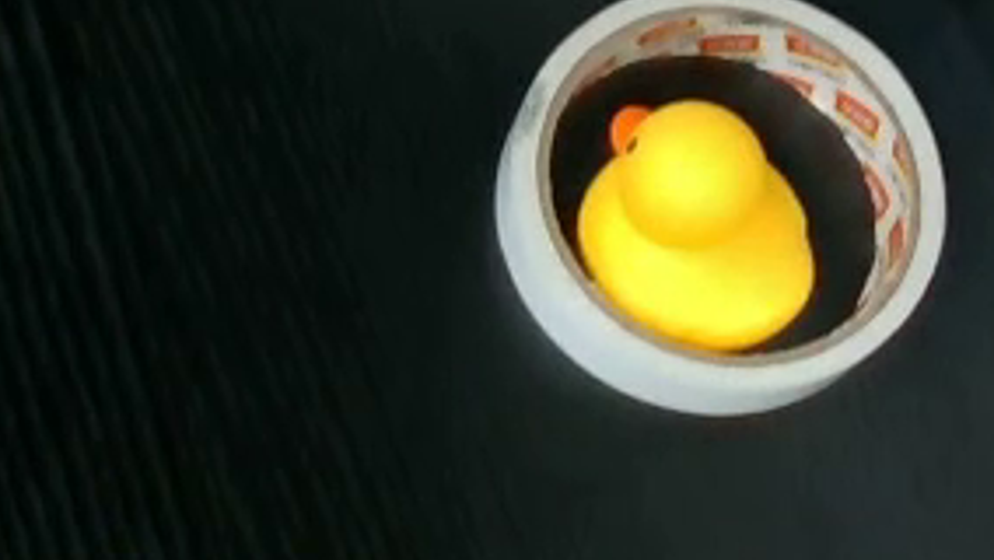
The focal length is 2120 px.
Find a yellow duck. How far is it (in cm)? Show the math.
Pixel: (691, 232)
Edge pixels: (594, 180), (815, 268)
Apparent span = √((815 - 594)² + (268 - 180)²) = 238 px
Actual span ≈ 5.1 cm
Distance = focal length · actual span / apparent span = 2120 · 5.1 / 238 = 45.4 cm
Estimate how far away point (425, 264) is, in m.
0.47
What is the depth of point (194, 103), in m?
0.47
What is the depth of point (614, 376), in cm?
45.6
